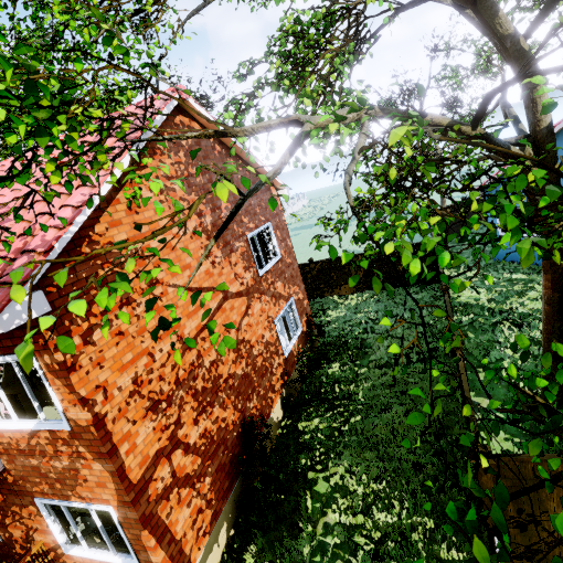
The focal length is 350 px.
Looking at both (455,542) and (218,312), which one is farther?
(218,312)

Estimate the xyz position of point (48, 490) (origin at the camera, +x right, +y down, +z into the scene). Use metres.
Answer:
(-4.27, 3.81, 6.95)

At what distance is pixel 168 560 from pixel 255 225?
845 cm

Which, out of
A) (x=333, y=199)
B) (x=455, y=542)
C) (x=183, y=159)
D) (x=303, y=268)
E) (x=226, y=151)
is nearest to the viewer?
(x=455, y=542)

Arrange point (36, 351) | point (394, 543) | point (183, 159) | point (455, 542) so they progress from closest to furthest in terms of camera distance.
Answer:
point (36, 351) < point (455, 542) < point (394, 543) < point (183, 159)

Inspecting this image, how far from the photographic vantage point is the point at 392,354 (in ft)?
42.6

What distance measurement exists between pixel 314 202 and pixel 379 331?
202 feet

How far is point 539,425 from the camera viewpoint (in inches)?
327

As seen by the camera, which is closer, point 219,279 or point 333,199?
point 219,279

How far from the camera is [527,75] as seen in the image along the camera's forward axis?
4540 millimetres

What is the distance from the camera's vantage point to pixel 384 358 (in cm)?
1289

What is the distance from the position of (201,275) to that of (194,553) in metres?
5.59

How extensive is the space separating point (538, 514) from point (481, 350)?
6673 mm

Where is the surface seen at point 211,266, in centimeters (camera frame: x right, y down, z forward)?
(-177, -40, 907)

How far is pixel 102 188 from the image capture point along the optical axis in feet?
19.7

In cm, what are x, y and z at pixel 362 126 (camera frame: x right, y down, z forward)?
(111, -211, 463)

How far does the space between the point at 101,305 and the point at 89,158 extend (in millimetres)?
6034

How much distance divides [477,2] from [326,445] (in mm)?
10353

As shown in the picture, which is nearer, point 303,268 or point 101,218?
point 101,218

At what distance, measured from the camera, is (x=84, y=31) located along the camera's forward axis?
5.27 metres

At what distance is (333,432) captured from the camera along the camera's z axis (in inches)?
399

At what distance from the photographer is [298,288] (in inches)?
562

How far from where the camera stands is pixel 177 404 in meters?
7.38
